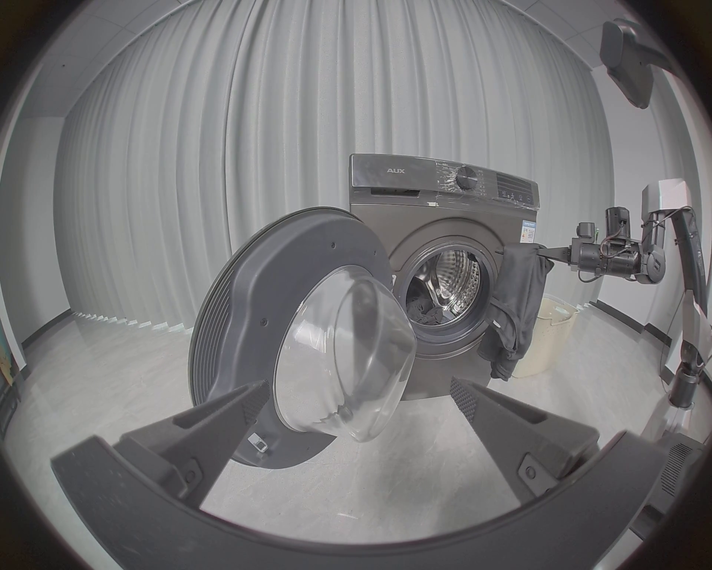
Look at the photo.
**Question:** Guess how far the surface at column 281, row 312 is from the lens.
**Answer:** about 19.5 centimetres

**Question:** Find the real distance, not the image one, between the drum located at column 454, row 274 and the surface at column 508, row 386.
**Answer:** about 60.4 centimetres

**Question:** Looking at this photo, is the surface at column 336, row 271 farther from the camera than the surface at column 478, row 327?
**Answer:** no

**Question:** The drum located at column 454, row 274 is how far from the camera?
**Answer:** about 76.2 centimetres

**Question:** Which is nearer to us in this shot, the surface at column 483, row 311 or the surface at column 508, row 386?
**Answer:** the surface at column 483, row 311

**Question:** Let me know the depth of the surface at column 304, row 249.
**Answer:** about 20.8 centimetres

